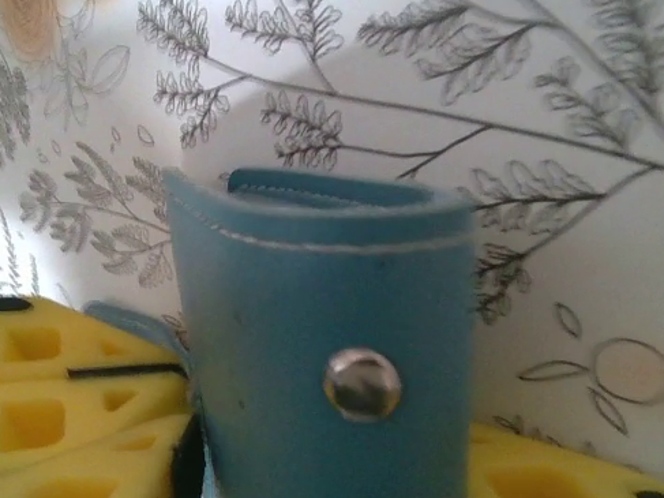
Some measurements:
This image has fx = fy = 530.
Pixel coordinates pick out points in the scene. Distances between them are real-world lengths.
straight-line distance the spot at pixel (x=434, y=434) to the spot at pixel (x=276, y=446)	1.8 cm.
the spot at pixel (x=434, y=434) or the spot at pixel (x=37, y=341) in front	The spot at pixel (x=434, y=434).
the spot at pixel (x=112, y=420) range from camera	8.7 cm.
